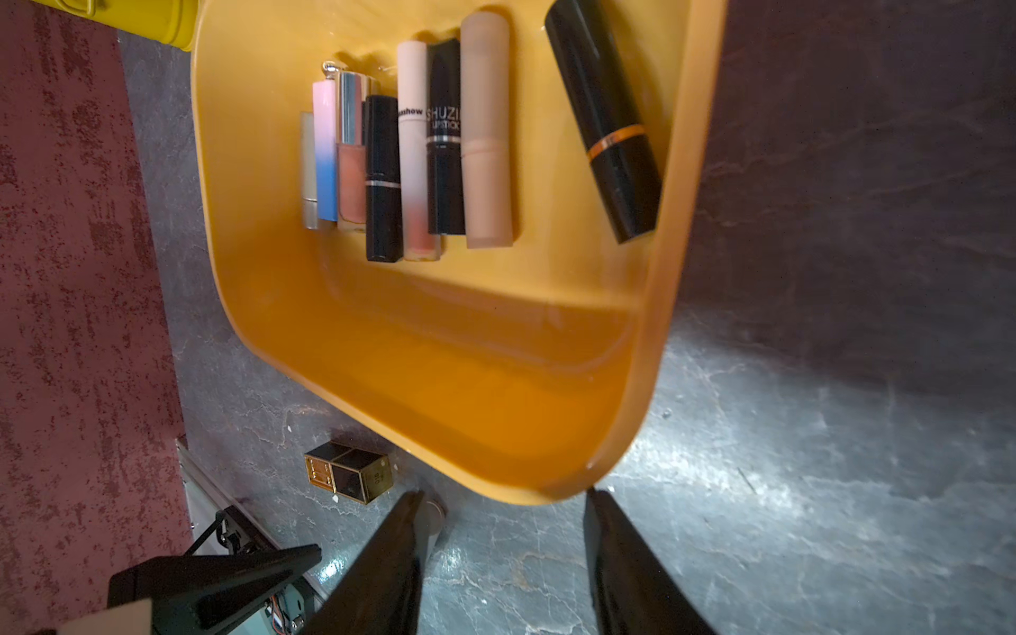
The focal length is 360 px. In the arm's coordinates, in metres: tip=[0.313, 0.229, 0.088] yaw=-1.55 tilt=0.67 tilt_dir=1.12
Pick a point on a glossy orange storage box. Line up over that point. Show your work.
Glossy orange storage box: pixel (496, 429)
Spot straight below the gripper: (524, 491)
Offset right in the image ≈ -0.027 m
Offset up in the image ≈ 0.000 m
Image right, in the arm's axes = (cos(yaw), sin(yaw)) = (cos(-1.55), sin(-1.55)) = (0.021, -1.000)
Image up, in the arm's axes = (-sin(yaw), cos(yaw)) = (1.000, 0.021)
Move = offset right × image right + offset up × image up = -0.027 × (0.021, -1.000) + 0.000 × (1.000, 0.021) = (-0.001, 0.027) m
Goal = tip + move = (0.313, 0.229) + (-0.001, 0.027) = (0.312, 0.256) m
Length of the move = √((-0.001)² + 0.027²) = 0.027 m
Lined up to begin with (within 0.02 m)? 0.027 ≥ 0.02, so no
